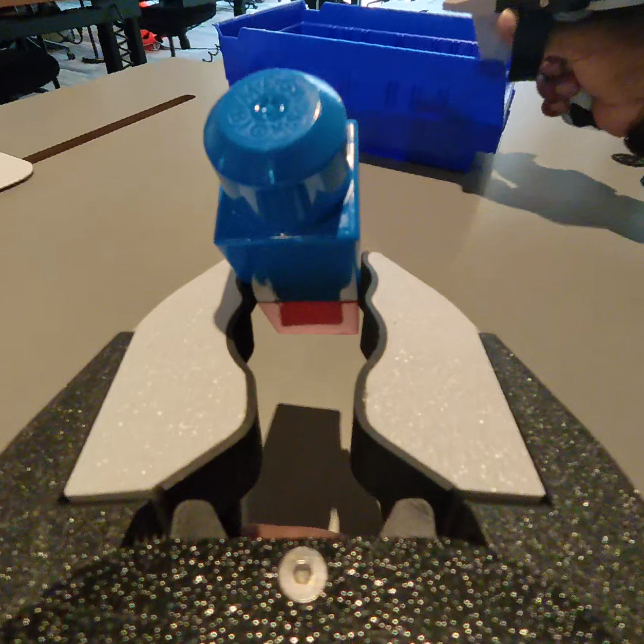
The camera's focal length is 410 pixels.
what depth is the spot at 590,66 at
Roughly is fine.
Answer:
approx. 31 cm
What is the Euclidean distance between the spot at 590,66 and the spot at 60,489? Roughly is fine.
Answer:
approx. 40 cm
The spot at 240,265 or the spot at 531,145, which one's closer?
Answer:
the spot at 240,265
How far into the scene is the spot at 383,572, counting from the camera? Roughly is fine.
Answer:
approx. 5 cm
